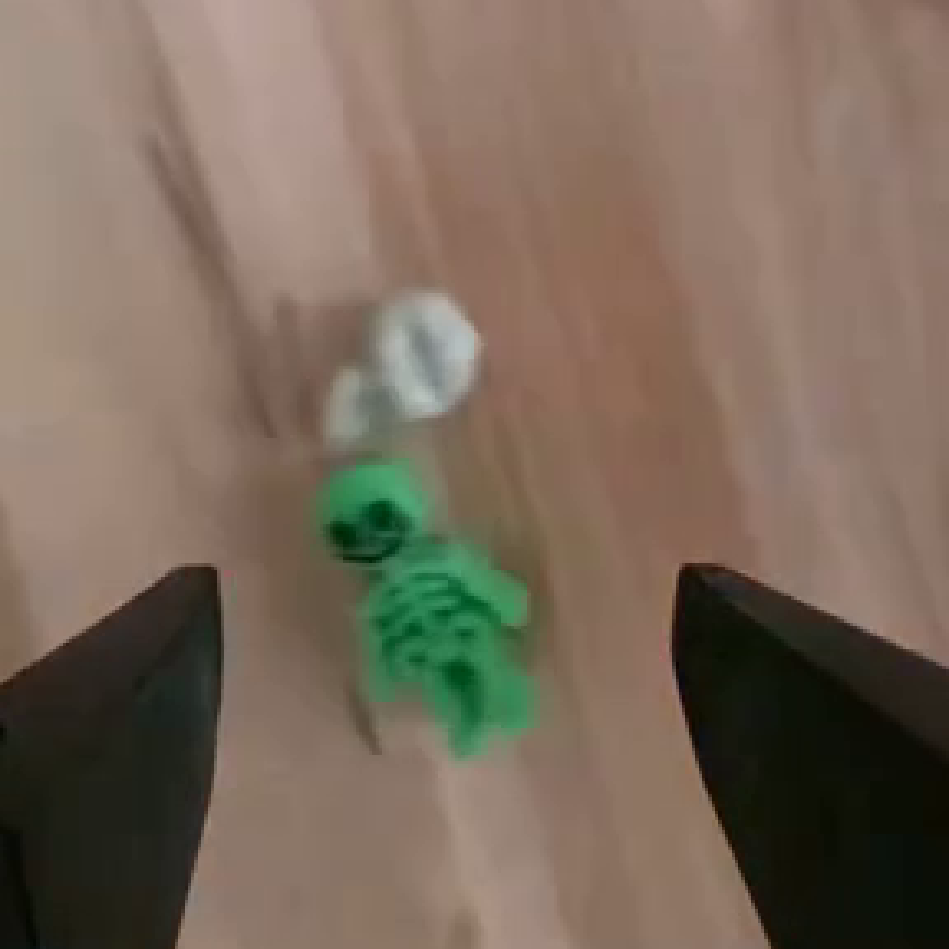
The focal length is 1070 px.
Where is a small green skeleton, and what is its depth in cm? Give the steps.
Location: (443, 611)
Edges: (397, 463), (477, 752)
Size in pixels = √((477 − 397)² + (752 − 463)²) = 300 px
True size ≈ 3.4 cm
Distance from the camera = focal length × true size ÷ size in pixels = 1070 × 3.4 ÷ 300 = 12.1 cm
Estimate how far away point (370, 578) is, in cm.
11.8
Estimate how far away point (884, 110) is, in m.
0.109
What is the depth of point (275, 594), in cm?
12.7
